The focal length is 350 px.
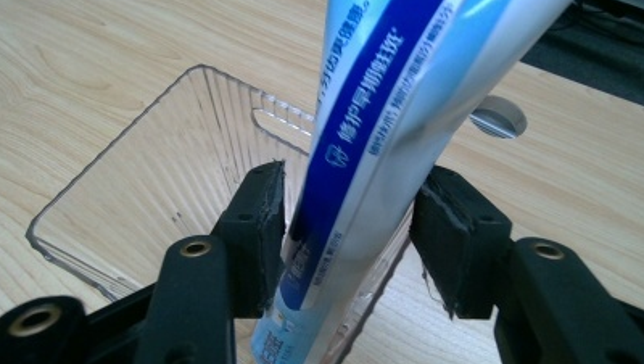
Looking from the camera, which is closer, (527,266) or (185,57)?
(527,266)

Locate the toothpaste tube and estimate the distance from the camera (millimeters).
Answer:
(375, 131), 71 millimeters

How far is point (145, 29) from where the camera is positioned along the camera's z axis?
0.34m

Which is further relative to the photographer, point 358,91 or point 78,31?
point 78,31

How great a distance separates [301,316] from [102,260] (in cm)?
9.4

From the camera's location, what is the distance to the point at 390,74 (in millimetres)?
65

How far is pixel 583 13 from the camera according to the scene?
1540mm

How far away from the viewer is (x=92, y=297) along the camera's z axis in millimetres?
205

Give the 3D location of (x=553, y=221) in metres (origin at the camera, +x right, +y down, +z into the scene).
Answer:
(0.162, 0.028, 0.245)

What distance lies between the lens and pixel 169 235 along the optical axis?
18.1 centimetres

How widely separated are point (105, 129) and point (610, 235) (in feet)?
1.24

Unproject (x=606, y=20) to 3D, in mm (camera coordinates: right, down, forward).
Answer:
(1249, -712, 1522)

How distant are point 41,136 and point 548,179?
389 mm

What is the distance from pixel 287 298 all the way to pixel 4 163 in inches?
10.66

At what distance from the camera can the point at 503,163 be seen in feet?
0.89

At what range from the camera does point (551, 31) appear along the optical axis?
146.1 centimetres

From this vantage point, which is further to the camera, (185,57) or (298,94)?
(185,57)

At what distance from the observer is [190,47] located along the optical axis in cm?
32.9

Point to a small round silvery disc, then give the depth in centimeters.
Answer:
(496, 116), 29.8 centimeters
